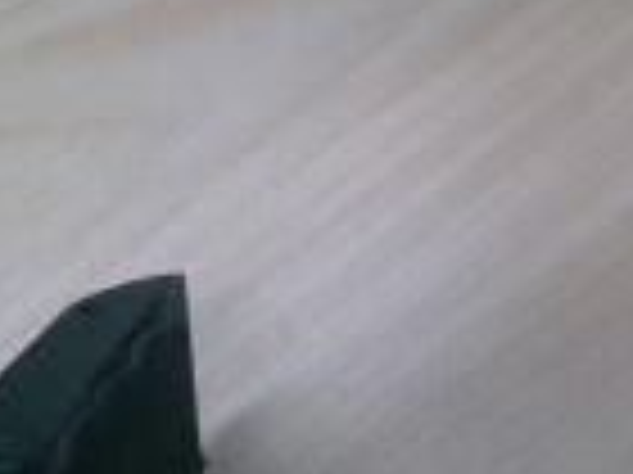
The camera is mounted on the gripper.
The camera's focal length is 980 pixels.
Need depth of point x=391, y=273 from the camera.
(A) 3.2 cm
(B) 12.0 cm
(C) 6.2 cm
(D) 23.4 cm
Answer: (B) 12.0 cm
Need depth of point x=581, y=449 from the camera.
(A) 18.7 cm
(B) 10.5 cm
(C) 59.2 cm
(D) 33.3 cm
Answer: (B) 10.5 cm
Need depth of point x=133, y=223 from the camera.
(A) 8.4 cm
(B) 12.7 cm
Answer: (B) 12.7 cm
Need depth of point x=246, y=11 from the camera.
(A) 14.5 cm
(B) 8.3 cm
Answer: (A) 14.5 cm
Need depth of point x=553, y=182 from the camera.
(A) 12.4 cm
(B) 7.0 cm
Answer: (A) 12.4 cm
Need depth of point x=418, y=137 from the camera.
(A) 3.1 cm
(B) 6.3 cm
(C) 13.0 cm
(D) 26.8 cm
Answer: (C) 13.0 cm
